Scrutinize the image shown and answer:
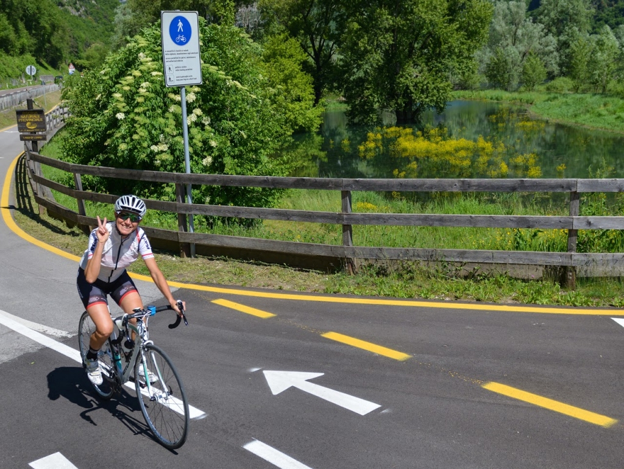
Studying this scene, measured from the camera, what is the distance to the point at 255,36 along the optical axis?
62.9m

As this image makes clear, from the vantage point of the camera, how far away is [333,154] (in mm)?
40031

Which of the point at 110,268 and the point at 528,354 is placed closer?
the point at 110,268

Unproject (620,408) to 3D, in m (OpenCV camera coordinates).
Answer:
(2.44, 1.38, 5.07)

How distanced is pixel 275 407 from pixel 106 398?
1550 mm

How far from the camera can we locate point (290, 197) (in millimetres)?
20969

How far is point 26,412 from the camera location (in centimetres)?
553

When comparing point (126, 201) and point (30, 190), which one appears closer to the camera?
point (126, 201)

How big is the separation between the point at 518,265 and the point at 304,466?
498cm

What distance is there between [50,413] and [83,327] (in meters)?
0.83

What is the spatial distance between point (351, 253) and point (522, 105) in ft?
226

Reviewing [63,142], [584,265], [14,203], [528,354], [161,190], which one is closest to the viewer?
[528,354]

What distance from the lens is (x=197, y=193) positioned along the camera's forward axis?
44.8 feet

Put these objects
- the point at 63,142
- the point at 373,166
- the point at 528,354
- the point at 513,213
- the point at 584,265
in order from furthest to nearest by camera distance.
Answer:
the point at 373,166 → the point at 63,142 → the point at 513,213 → the point at 584,265 → the point at 528,354

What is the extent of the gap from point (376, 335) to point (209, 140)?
7983mm

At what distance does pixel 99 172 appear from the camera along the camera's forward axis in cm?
1158

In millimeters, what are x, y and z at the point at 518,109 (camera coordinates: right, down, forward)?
(21683, -13125, 67188)

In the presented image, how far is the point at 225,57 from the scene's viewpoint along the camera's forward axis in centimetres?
1517

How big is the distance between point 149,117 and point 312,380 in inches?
354

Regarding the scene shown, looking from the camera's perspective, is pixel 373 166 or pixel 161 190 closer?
pixel 161 190

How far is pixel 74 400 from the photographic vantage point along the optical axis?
227 inches

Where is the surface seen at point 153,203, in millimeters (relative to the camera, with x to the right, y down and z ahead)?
(-2582, -503, 10469)

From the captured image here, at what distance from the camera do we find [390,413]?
5148 mm
